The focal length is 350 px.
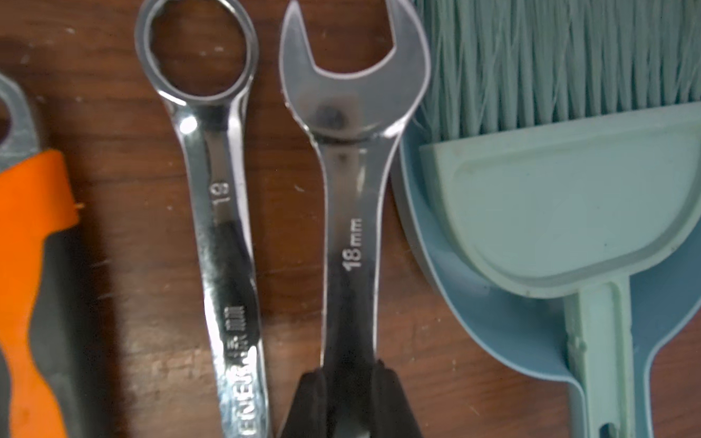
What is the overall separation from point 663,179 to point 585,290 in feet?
0.165

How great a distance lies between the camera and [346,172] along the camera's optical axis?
86 mm

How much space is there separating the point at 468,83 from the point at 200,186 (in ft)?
0.277

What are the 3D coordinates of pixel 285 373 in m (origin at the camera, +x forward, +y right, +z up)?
(0.130, -0.024, -0.051)

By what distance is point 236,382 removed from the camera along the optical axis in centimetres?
11.7

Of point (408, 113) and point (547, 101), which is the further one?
point (547, 101)

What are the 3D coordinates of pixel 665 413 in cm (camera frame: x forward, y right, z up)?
(21.3, 17.0, -9.7)

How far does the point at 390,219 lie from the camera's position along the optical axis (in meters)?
0.131

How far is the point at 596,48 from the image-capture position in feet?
0.397

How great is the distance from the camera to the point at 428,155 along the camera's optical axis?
0.109m

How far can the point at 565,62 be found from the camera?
11.9 centimetres

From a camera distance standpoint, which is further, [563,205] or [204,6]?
[563,205]

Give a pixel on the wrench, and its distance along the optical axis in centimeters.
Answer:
[350, 104], 8.3 centimeters

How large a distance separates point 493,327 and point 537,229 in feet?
0.121

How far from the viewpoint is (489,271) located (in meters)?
0.115

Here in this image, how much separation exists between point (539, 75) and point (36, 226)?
150mm

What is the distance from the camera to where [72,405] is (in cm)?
9.7
